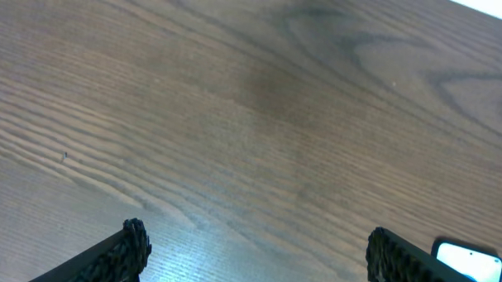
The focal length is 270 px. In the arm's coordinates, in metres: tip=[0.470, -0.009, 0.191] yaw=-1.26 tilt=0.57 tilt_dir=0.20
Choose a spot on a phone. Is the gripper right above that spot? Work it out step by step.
Phone: pixel (476, 261)
Where the gripper would land: (243, 201)
Offset right in the image ≈ 0.252 m
Offset up in the image ≈ -0.063 m
Image right, in the arm's axes = (cos(yaw), sin(yaw)) = (cos(-1.26), sin(-1.26)) = (0.306, -0.952)
Image up, in the arm's axes = (-sin(yaw), cos(yaw)) = (0.952, 0.306)
Move = offset right · image right + offset up · image up = 0.252 · (0.306, -0.952) + (-0.063) · (0.952, 0.306) = (0.017, -0.259) m
Goal = tip + move = (0.470, -0.009) + (0.017, -0.259) = (0.487, -0.268) m
Distance to move = √(0.017² + (-0.259)²) = 0.260 m
Lined up (within 0.02 m)? 0.260 ≥ 0.02, so no
